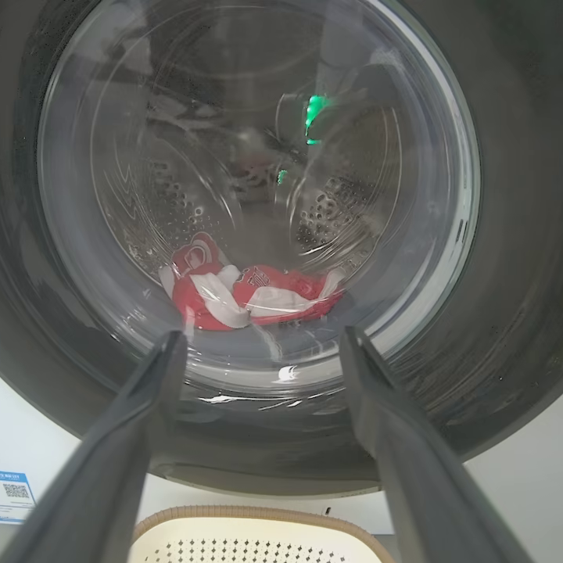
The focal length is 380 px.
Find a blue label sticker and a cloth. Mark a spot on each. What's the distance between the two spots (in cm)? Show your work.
Blue label sticker: at (3, 489), depth: about 43.3 cm
Cloth: at (225, 298), depth: about 40.2 cm
Gap in the image plane: about 34.7 cm
Depth gap = 43.3 - 40.2 = 3.1 cm
Straight-line distance = sqrt(gap in the image plane^2 + depth gap^2) = sqrt(34.7^2 + 3.1^2) = 34.8 cm
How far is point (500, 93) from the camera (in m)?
0.237
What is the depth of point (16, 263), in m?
0.279
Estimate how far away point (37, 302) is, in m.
0.293
